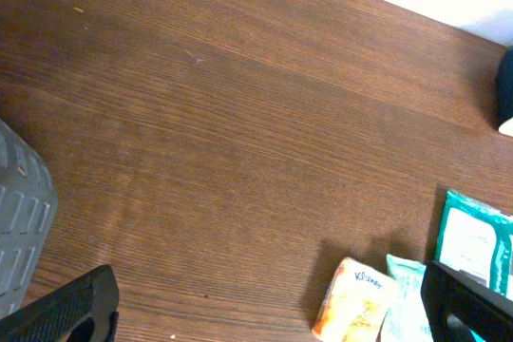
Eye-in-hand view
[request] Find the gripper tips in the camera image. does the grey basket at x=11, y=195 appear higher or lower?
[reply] higher
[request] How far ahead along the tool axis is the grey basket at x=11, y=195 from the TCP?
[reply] around 8.6 centimetres
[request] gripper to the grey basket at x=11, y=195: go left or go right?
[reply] left
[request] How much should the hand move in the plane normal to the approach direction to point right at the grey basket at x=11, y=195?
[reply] left: 15.5 centimetres, down: 2.1 centimetres
